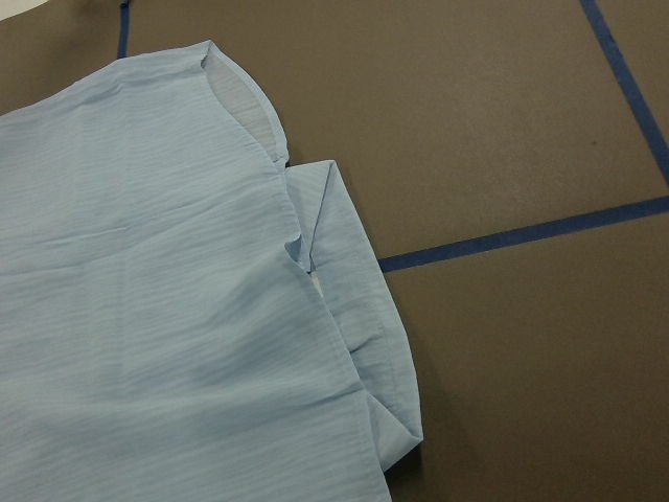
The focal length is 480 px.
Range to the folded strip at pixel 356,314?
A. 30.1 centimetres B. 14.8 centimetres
A. 30.1 centimetres
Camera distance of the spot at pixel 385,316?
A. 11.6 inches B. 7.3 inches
A. 11.6 inches
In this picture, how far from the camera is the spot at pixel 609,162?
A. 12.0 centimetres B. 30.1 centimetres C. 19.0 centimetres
B. 30.1 centimetres
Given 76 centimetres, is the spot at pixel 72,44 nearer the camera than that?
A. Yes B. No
A. Yes
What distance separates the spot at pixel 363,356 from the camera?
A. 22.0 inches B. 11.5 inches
B. 11.5 inches
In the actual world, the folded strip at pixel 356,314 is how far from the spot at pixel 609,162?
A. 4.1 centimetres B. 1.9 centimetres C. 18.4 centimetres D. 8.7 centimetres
C. 18.4 centimetres
